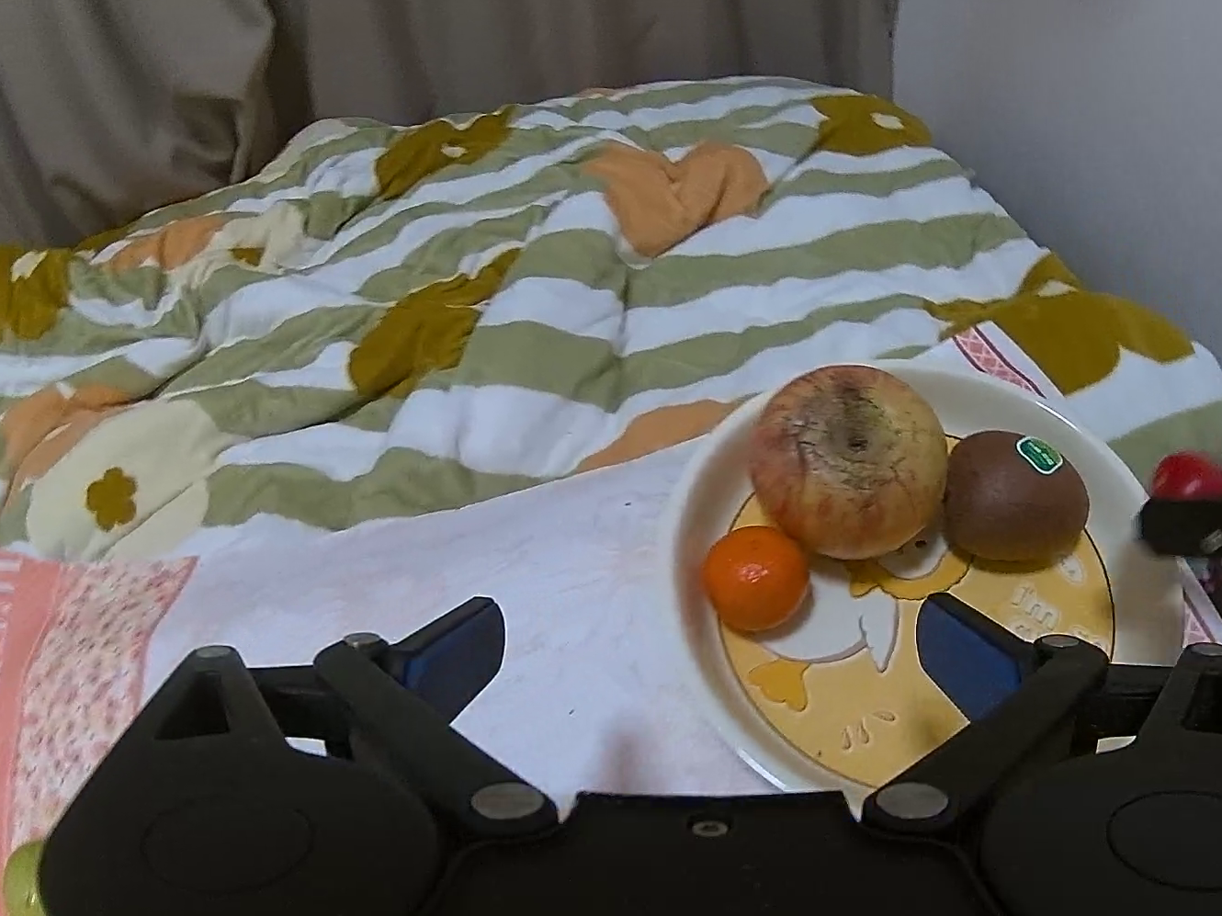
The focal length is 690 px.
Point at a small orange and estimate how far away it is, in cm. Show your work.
Location: (757, 578)
Endpoints: (728, 533), (785, 622)
Size in pixels = sqrt((785 - 728)^2 + (622 - 533)^2) = 106 px
Real size ≈ 3.8 cm
Distance = focal length * real size / size in pixels = 690 * 3.8 / 106 = 24.7 cm
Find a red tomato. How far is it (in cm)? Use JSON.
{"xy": [1191, 477], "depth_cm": 18.0}
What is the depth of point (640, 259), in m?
0.73
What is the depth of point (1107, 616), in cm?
24.1
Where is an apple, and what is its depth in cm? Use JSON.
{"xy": [849, 461], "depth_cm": 22.9}
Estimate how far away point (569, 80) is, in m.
1.16
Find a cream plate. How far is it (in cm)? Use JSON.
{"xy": [1142, 597], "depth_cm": 23.0}
